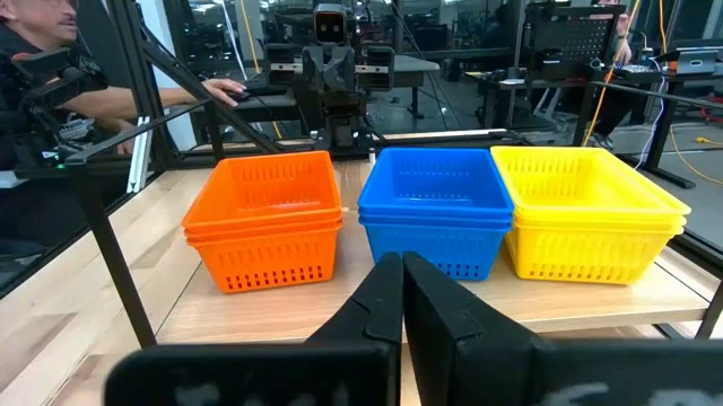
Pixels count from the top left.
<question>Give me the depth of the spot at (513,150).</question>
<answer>39.2 cm.</answer>
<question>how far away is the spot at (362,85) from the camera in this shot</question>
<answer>55.5 cm.</answer>
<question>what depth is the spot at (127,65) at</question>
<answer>63.3 cm.</answer>
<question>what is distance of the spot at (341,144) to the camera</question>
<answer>73.9 cm.</answer>
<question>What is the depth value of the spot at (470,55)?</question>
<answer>342.5 cm.</answer>
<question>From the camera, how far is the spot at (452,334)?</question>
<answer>6.1 cm.</answer>
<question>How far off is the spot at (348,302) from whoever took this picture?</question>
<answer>7.3 cm.</answer>
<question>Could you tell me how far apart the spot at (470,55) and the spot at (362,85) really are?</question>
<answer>325.9 cm.</answer>
